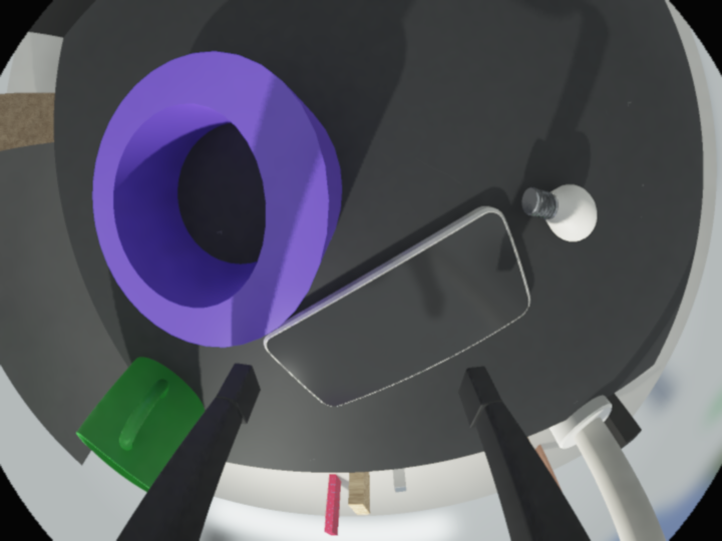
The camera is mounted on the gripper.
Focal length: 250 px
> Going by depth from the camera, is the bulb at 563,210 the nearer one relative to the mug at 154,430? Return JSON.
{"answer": true}
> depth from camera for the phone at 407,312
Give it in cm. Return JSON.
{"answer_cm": 13.0}
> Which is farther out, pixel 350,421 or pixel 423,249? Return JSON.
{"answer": "pixel 350,421"}
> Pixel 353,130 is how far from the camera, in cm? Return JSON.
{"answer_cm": 10.4}
